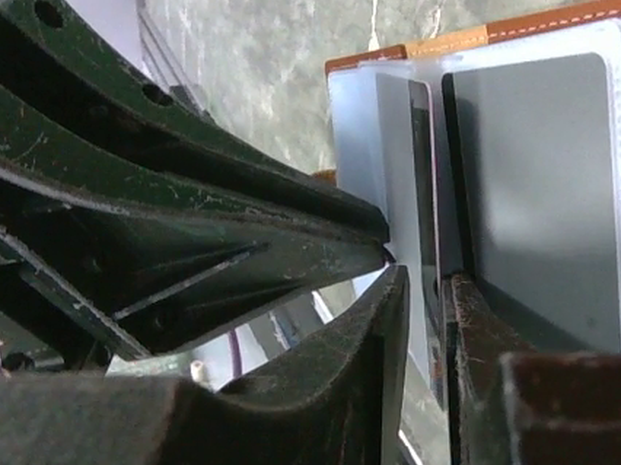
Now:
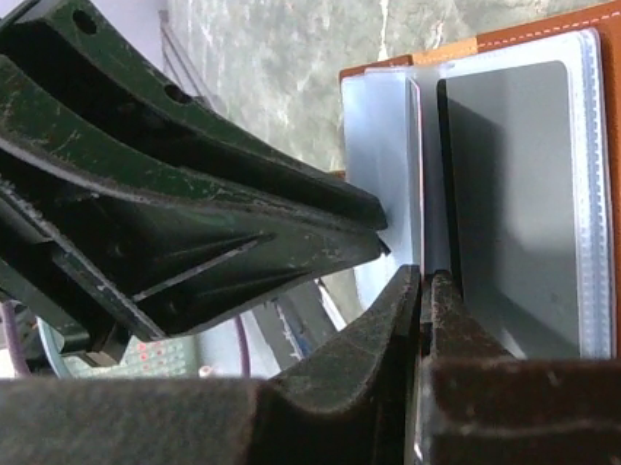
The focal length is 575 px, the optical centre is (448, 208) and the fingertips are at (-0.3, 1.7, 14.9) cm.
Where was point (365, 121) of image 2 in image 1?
[358, 118]
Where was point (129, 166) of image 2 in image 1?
[104, 173]
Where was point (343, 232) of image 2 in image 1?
[344, 242]
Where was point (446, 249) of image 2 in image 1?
[458, 256]
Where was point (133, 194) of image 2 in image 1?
[109, 205]
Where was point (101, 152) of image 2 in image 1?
[72, 158]
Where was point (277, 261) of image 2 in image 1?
[272, 273]
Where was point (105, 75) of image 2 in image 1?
[73, 74]
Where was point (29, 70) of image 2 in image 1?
out of view
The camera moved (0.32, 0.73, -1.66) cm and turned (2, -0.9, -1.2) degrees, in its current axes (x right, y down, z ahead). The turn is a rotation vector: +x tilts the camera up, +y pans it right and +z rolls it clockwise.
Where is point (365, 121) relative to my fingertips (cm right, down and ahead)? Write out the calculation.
Match in image 1: (358, 118)
Lens distortion: small
With the camera's turn undone = (358, 118) rotated by (-2, 0.9, 1.2) degrees = (369, 137)
Parallax in y = 137 − 121 = 16 px
Pixels from centre = 137 − 208 = -71 px
Depth = (focal length × move down − pixels from centre × move ahead) ÷ parallax = (575 × 0.73 − (-71) × (-1.66)) ÷ 16 = (419.75 − 117.86) ÷ 16 = 301.89 ÷ 16 = 18.9 cm
Right of the camera = (x − centre x) × depth ÷ focal length = (365 − 448) × 18.9 ÷ 575 = -2.7 cm
Down from the camera = (y − centre y) × depth ÷ focal length = (121 − 208) × 18.9 ÷ 575 = -2.9 cm
Offset = (right, down, depth) − fingertips = (-2.7, -2.9, 18.9) − (-0.3, 1.7, 14.9) = (-2.4, -4.6, 4.0) cm
Between the fingers? no
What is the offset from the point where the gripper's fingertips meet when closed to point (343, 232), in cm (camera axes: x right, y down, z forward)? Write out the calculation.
Match in image 1: (344, 242)
Lens distortion: small
With the camera's turn undone = (344, 242) rotated by (-2, 0.9, 1.2) degrees = (352, 260)
Parallax in y = 260 − 232 = 28 px
Pixels from centre = 260 − 208 = 52 px
Depth = (focal length × move down − pixels from centre × move ahead) ÷ parallax = (575 × 0.73 − 52 × (-1.66)) ÷ 28 = (419.75 − (-86.32)) ÷ 28 = 506.07 ÷ 28 = 18.1 cm
Right of the camera = (x − centre x) × depth ÷ focal length = (343 − 448) × 18.1 ÷ 575 = -3.3 cm
Down from the camera = (y − centre y) × depth ÷ focal length = (232 − 208) × 18.1 ÷ 575 = 0.8 cm
Offset = (right, down, depth) − fingertips = (-3.3, 0.8, 18.1) − (-0.3, 1.7, 14.9) = (-3.0, -0.9, 3.2) cm
Between the fingers? no
